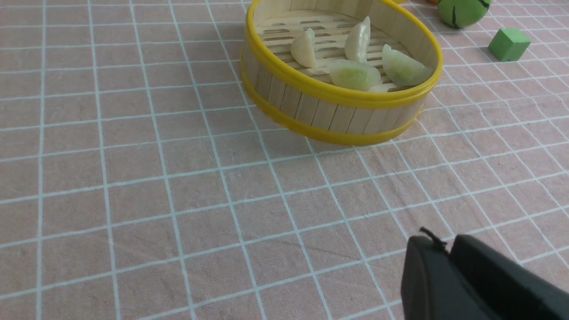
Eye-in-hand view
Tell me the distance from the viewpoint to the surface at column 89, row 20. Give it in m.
About 0.487 m
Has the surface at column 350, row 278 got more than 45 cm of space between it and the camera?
No
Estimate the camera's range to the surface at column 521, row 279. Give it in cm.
About 9.2 cm
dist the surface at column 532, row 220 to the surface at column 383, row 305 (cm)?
About 21.5 cm
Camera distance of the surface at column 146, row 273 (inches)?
About 11.7 in
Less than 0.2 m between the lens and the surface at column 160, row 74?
No
